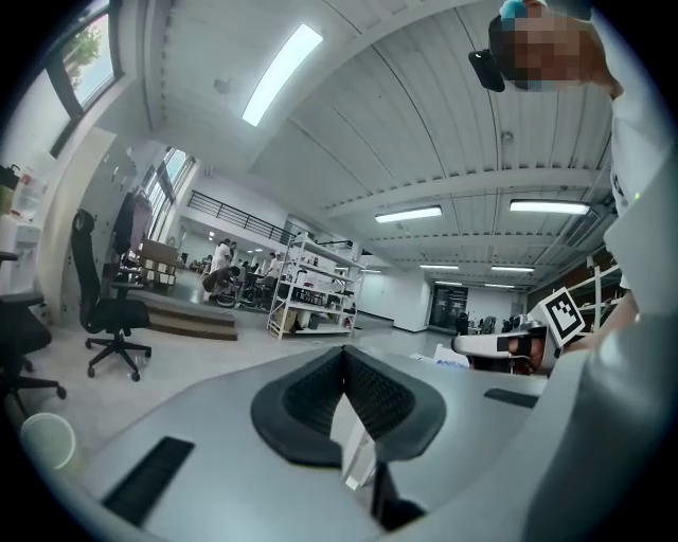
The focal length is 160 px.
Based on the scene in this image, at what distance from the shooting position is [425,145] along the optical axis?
5.007 feet

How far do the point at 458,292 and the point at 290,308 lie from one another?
18.898ft

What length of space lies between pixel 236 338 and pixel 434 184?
373.4 cm

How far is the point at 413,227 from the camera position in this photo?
11.792ft

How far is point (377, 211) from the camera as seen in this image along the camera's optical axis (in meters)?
3.33

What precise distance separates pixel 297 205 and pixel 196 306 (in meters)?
2.74

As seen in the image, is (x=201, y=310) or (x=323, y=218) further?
(x=323, y=218)

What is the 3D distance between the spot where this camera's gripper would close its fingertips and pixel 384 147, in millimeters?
2362

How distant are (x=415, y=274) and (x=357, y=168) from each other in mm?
4485

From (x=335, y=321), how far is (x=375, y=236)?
2781 millimetres

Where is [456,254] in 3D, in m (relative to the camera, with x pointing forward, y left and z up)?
(4.434, -3.575, 0.468)

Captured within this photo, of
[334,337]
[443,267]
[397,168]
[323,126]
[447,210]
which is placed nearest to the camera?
[323,126]

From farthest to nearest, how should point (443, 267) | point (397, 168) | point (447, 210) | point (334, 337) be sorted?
point (443, 267) → point (334, 337) → point (447, 210) → point (397, 168)

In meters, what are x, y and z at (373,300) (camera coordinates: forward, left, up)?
(6.217, -1.221, -1.221)

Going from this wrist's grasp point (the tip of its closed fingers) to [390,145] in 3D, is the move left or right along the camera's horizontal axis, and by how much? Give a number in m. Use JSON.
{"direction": "right", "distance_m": 0.595}

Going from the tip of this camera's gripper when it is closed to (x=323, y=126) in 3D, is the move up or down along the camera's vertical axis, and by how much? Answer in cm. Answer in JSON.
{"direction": "up", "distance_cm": 182.0}

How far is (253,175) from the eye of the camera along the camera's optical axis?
99.79 inches

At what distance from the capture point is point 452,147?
1405mm

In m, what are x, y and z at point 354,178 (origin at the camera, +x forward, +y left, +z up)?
(2.471, -0.197, 1.530)

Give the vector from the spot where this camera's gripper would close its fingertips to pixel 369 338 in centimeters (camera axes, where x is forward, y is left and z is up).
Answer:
(410.5, -73.0, -186.3)

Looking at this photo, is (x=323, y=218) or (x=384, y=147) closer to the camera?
(x=384, y=147)

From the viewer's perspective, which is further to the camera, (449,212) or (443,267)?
(443,267)

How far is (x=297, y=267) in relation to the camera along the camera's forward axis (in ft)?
9.22

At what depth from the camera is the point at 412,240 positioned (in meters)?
4.24

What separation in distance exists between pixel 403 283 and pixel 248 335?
5.17 metres

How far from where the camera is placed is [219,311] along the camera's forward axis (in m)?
2.34

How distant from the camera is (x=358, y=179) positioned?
2479mm
